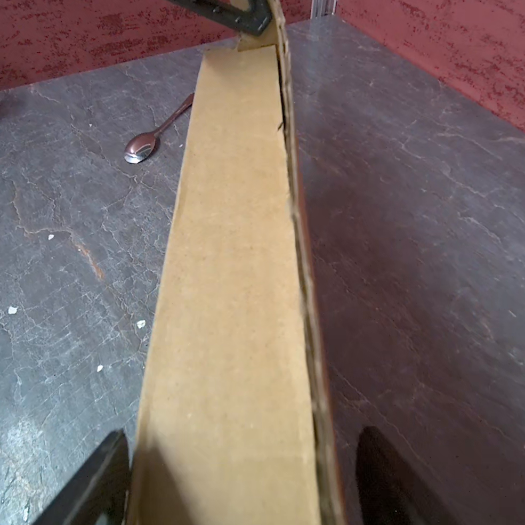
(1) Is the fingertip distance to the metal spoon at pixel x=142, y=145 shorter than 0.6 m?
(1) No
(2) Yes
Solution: (2) Yes
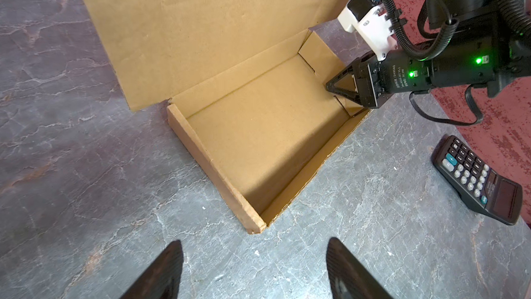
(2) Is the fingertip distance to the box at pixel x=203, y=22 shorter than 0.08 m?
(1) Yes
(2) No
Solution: (2) No
